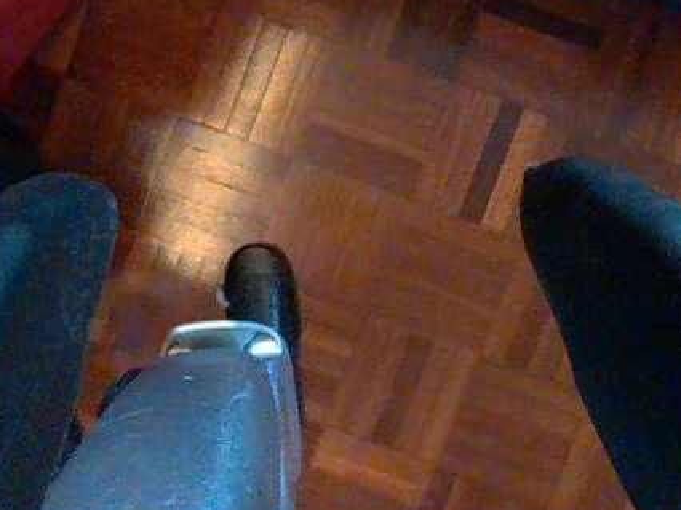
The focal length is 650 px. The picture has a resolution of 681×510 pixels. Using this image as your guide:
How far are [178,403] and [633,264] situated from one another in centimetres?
16.4

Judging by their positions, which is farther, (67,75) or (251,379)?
(67,75)

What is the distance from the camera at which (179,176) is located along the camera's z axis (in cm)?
62.0

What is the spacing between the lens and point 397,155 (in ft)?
2.051

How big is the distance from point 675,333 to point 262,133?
578 millimetres

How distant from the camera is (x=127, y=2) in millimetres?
592

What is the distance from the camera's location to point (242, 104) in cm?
61.5

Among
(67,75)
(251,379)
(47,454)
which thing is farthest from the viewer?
(67,75)

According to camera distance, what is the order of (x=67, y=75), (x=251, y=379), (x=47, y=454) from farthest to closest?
(x=67, y=75) → (x=251, y=379) → (x=47, y=454)

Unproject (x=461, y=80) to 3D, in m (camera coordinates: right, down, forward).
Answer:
(0.119, -0.172, 0.620)

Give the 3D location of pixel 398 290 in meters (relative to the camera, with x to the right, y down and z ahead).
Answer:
(0.059, 0.034, 0.638)

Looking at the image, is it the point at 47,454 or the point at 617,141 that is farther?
the point at 617,141

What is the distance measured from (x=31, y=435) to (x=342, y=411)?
596 mm

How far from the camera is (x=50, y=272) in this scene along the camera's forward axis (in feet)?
0.239

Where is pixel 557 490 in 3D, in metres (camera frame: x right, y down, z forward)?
(0.221, 0.239, 0.658)

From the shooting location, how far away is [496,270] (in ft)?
2.100

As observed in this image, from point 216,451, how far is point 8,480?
113 mm

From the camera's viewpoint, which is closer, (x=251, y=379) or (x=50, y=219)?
(x=50, y=219)

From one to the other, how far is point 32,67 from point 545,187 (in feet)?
2.001

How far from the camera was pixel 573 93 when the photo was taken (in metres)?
0.625

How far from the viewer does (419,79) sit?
0.618 m

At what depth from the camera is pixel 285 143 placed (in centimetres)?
62.1

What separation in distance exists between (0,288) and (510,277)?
0.613 metres
